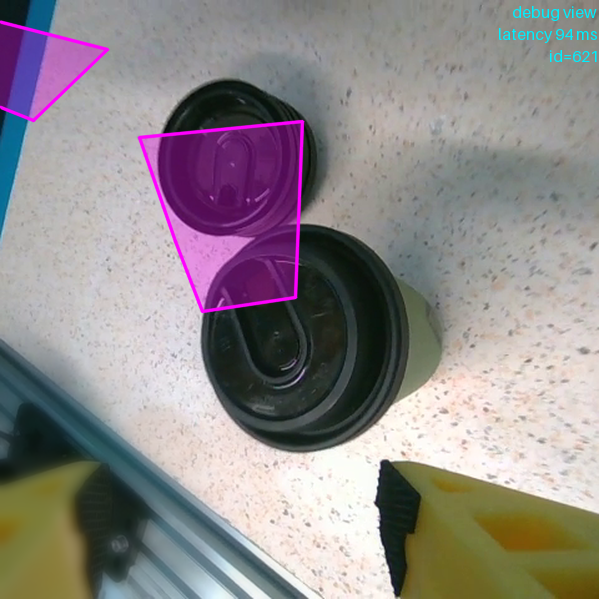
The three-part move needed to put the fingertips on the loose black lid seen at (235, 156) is 0.003 meters left, 0.021 meters up and 0.243 meters forward.
